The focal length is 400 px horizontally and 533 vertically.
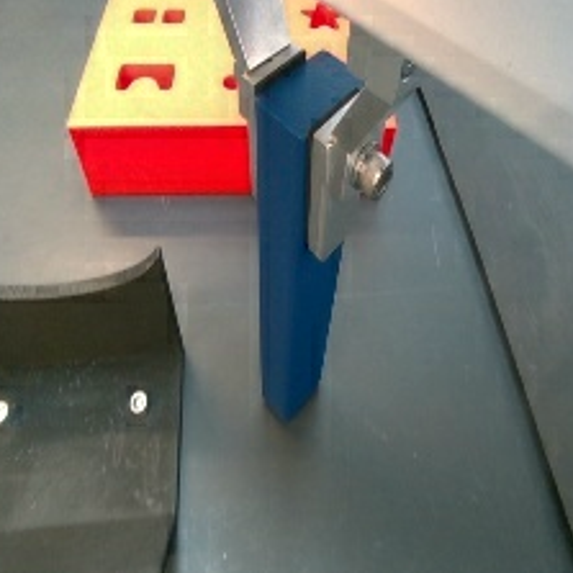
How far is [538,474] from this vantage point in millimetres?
228

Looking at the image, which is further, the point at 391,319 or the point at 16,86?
the point at 16,86

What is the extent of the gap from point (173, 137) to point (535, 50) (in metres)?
0.252

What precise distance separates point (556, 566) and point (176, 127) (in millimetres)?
295

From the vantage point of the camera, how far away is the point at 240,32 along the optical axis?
0.118 metres

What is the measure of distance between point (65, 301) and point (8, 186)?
164mm

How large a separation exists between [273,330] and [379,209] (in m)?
0.160

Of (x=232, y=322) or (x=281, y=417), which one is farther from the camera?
(x=232, y=322)

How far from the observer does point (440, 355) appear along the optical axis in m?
0.259

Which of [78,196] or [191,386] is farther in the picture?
[78,196]

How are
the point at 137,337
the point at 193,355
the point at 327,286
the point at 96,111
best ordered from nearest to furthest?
1. the point at 327,286
2. the point at 137,337
3. the point at 193,355
4. the point at 96,111

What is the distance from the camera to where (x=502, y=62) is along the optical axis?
65mm

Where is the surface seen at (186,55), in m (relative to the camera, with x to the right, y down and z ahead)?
(-0.078, -0.136, 0.311)

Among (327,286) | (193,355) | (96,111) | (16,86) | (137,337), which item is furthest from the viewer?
(16,86)

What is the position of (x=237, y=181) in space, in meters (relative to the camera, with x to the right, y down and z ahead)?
(-0.037, -0.060, 0.306)

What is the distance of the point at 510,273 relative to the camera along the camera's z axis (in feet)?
0.883

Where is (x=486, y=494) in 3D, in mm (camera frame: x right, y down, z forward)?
(111, 87, 222)

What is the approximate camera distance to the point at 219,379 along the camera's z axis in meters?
0.246

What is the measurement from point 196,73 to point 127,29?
7.7 centimetres

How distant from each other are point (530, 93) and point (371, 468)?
191 mm

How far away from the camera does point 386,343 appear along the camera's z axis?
26.2 cm

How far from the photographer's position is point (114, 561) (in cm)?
17.4

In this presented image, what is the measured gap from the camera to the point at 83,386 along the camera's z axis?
0.758 ft
